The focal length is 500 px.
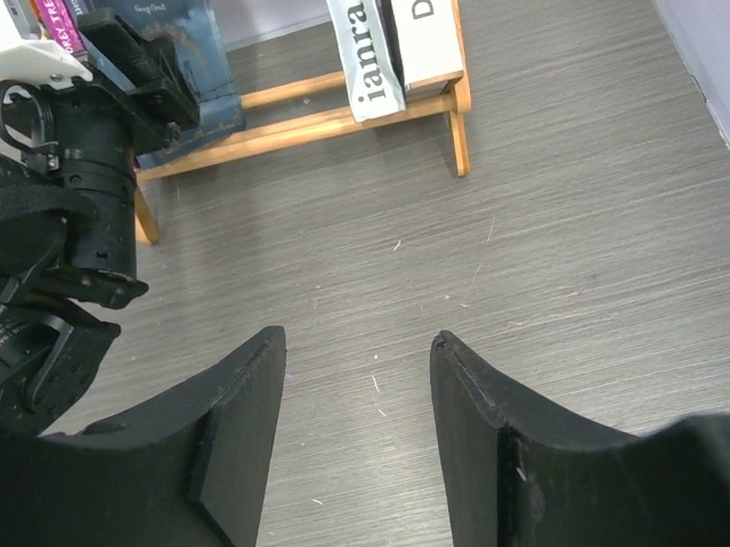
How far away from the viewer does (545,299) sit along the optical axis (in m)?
0.452

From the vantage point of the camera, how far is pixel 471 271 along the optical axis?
47.2cm

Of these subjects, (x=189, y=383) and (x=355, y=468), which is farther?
(x=355, y=468)

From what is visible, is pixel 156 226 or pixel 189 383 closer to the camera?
pixel 189 383

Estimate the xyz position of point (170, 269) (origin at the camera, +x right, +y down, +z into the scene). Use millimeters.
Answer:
(-208, -4, 528)

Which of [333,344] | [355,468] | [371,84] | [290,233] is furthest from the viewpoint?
[290,233]

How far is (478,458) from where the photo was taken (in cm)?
8.6

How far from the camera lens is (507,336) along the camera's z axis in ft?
1.466

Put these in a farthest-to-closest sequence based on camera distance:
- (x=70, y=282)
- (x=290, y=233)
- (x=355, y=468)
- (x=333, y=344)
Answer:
(x=290, y=233) > (x=333, y=344) > (x=355, y=468) > (x=70, y=282)

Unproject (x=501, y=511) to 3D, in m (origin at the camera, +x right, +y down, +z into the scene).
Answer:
(0.020, 0.035, 0.072)

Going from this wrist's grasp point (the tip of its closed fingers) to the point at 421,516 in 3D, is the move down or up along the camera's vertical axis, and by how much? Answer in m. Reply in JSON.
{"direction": "down", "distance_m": 0.185}

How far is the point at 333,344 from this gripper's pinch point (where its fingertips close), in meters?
0.328

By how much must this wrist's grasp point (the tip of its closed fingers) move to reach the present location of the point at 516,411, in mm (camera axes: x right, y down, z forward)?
(29, 4, -65)

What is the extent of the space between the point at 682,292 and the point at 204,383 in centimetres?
45.9

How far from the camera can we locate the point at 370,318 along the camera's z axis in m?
0.474

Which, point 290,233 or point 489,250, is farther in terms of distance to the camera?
point 290,233

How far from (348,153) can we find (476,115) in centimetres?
14.2

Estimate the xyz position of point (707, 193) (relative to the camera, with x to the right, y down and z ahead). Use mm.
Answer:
(320, -75, 457)

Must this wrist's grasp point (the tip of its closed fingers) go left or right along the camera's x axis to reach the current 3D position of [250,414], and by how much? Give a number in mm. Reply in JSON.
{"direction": "left", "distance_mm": 21}

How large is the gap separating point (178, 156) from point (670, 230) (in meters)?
0.457

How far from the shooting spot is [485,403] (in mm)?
88

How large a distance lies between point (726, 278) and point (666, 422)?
0.140m

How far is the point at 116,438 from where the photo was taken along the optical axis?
67 millimetres

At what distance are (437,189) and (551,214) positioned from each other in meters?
0.114

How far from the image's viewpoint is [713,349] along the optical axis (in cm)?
41.4

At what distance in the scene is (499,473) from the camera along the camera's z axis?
73 millimetres

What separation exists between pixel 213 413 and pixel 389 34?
340mm
